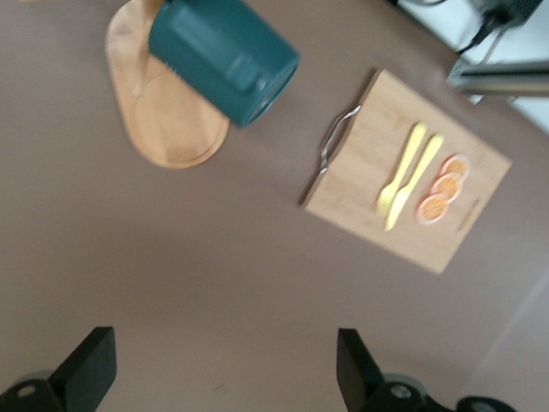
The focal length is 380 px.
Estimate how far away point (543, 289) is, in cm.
83.2
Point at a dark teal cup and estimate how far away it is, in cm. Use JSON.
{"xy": [222, 50], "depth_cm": 26.7}
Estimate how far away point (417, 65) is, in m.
0.587
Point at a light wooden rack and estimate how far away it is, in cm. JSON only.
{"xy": [164, 118], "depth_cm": 50.3}
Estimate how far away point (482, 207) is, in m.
0.696
